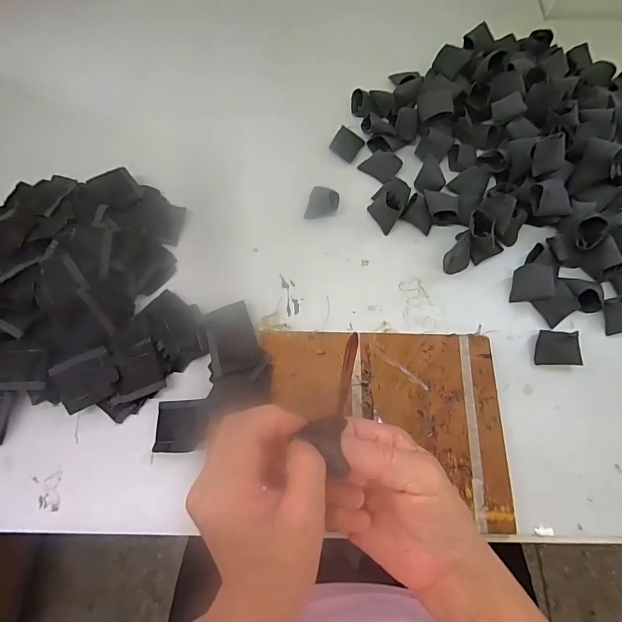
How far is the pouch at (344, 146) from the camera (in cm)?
50.5
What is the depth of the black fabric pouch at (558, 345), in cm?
39.9
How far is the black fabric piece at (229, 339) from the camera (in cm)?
39.6
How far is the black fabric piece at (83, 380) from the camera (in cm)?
37.7
